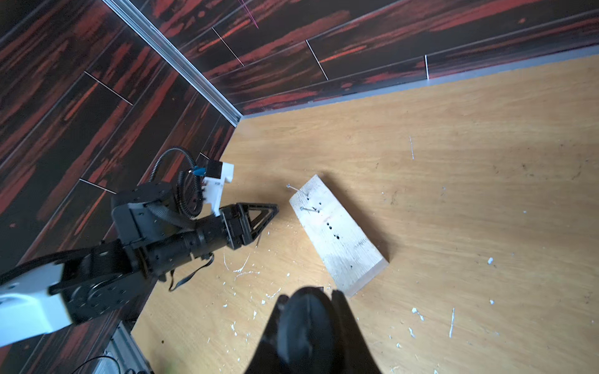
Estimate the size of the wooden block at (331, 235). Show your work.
Actual size ~ 20.2 cm
Edge pixels: (296, 192), (368, 281)
Apparent size = sqrt((368 - 296)**2 + (281 - 192)**2) = 114 px
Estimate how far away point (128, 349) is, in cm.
55.2
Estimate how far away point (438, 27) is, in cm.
36.7
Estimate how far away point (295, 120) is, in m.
0.619
